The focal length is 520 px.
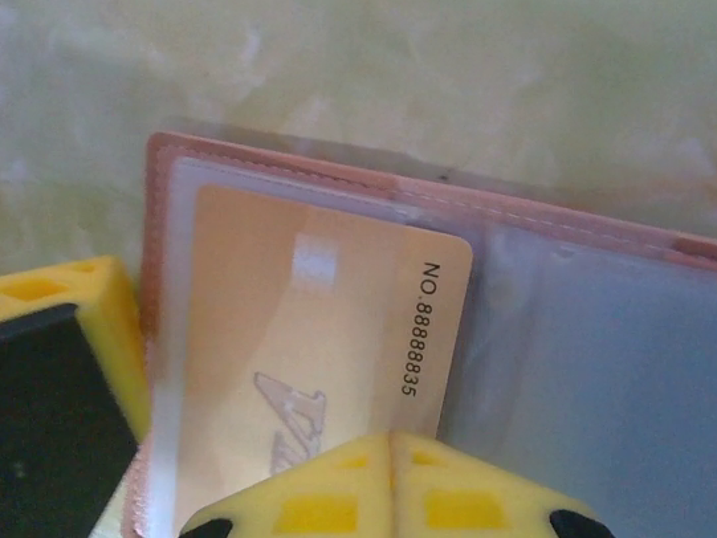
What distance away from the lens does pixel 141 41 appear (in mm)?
114

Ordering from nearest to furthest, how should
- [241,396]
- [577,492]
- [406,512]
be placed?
[406,512]
[577,492]
[241,396]

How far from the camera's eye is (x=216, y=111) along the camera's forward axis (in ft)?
0.36

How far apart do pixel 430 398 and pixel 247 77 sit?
0.237 ft

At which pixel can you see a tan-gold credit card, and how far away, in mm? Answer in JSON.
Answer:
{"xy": [304, 334], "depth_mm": 102}

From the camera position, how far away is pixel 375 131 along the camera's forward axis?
0.307ft

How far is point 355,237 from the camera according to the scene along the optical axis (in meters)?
0.09

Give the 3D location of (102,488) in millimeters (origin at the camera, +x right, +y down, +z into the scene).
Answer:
(-48, 41, 99)

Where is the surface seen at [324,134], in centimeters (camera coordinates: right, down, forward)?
(-0.7, -2.6, 9.8)

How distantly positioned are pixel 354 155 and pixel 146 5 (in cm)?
6.0

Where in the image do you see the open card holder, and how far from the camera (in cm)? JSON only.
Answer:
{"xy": [642, 359], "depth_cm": 7.9}

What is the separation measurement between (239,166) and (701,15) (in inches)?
3.25

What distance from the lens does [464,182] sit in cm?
8.8

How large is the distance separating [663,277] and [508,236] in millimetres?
24

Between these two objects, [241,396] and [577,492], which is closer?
[577,492]

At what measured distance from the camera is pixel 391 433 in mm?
91

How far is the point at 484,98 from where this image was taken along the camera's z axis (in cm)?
8.4

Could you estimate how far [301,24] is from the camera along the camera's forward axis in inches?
3.80
